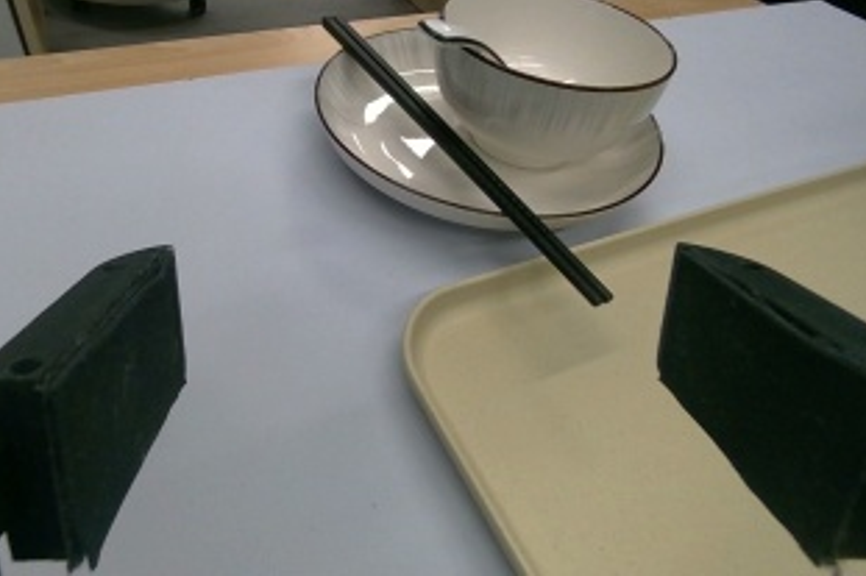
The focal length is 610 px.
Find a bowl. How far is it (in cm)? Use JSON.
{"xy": [549, 107], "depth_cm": 25.9}
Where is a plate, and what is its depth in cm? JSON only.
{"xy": [385, 148], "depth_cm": 32.2}
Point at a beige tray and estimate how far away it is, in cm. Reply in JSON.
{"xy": [611, 493], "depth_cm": 19.8}
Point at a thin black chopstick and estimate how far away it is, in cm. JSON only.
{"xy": [474, 168], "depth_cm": 25.2}
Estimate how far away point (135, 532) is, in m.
0.18
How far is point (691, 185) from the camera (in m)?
0.33
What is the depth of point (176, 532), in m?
0.18
